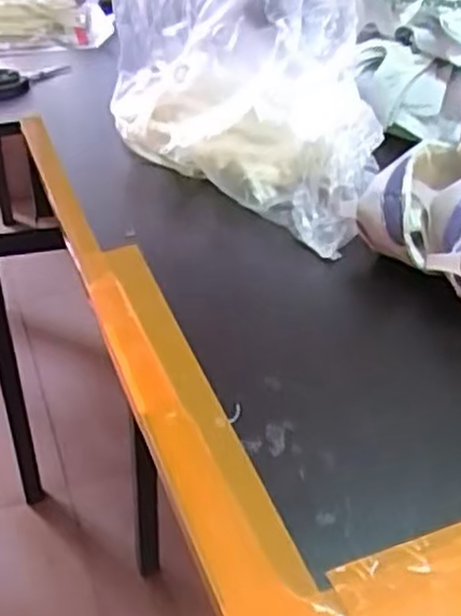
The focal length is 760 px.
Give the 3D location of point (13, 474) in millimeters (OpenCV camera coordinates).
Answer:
(-390, 298, 1367)

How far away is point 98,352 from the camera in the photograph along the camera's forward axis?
1607 millimetres

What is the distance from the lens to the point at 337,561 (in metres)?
0.364

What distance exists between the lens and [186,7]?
0.734 meters

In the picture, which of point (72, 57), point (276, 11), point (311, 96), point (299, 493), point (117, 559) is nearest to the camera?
point (299, 493)

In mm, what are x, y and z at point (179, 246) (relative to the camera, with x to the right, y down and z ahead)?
(-43, -53, 644)

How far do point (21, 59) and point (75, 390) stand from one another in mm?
738

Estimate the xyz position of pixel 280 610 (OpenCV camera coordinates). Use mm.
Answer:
(22, 134, 341)

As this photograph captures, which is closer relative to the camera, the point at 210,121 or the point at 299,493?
the point at 299,493

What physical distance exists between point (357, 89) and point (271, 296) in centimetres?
27.4

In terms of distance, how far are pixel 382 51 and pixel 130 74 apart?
0.839ft

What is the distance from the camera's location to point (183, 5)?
0.733 m

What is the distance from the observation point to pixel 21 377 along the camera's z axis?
1.571 metres

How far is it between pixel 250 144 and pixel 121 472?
2.776 feet

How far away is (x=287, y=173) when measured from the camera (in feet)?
2.176

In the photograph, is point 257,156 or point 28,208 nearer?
point 257,156

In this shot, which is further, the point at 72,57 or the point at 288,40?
the point at 72,57

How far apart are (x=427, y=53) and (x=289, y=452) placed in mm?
492

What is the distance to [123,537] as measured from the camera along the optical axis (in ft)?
4.188

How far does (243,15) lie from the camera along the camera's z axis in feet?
2.039

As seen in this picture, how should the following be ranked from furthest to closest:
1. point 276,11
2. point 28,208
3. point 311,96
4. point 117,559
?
point 28,208 → point 117,559 → point 311,96 → point 276,11

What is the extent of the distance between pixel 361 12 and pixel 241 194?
331 millimetres

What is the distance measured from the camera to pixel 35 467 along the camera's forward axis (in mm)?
1432
